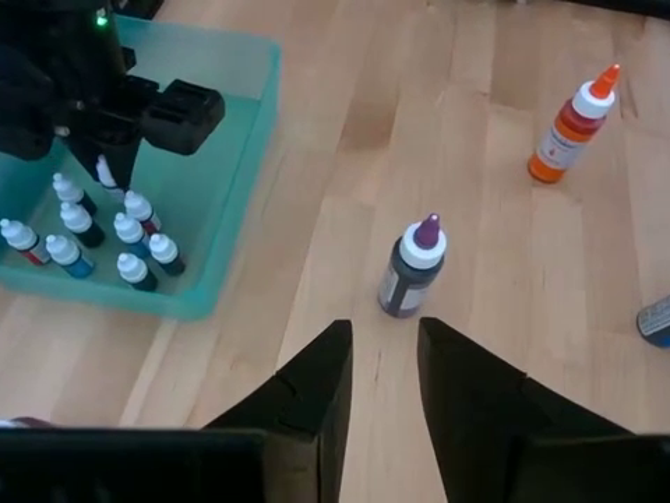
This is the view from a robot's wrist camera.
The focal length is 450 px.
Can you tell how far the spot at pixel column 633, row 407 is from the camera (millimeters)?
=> 328mm, roughly.
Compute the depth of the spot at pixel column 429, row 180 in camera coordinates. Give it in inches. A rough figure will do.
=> It's roughly 17in from the lens.
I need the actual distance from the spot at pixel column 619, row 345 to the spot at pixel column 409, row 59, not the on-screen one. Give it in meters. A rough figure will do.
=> Estimated: 0.35m.
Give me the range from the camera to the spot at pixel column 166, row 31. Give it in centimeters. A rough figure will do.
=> That's 41cm.
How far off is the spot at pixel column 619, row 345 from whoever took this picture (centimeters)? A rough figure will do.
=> Estimated at 35cm.
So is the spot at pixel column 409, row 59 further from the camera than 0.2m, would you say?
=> yes
